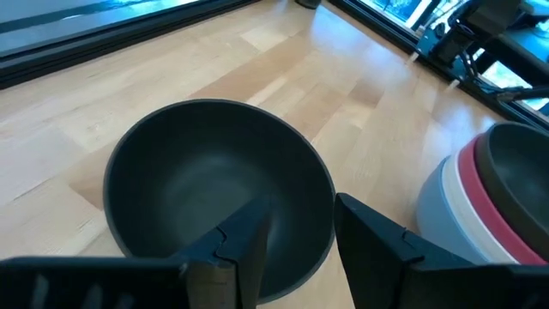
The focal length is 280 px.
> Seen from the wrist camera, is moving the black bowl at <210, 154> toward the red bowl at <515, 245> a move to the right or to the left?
right
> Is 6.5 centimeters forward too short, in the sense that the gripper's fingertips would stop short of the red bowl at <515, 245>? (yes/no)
yes
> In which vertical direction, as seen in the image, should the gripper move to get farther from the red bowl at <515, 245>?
up
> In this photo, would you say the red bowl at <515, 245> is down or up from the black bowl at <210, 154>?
down
